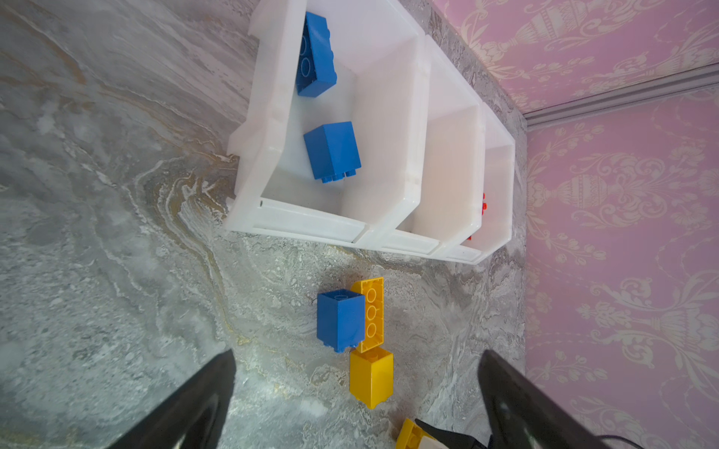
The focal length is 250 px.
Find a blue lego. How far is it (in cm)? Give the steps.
Position in the image: (340, 306)
Opposite edges: (317, 320), (365, 321)
Size in the image = √((365 − 317)² + (321 − 320)²) = 48 px
Physical size ≈ 4.3 cm
Distance from the camera = focal length × physical size ÷ size in the image = 250 × 4.3 ÷ 48 = 22.4 cm
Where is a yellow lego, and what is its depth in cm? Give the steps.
Position in the image: (370, 363)
Opposite edges: (350, 377), (393, 378)
Size in the image = √((393 − 350)² + (378 − 377)²) = 43 px
Physical size ≈ 4.3 cm
Distance from the camera = focal length × physical size ÷ size in the image = 250 × 4.3 ÷ 43 = 25.0 cm
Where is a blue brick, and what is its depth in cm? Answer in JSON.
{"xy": [315, 80], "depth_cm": 19.9}
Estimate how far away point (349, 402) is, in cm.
25.9
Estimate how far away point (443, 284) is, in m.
0.39
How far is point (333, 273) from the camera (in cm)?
24.7
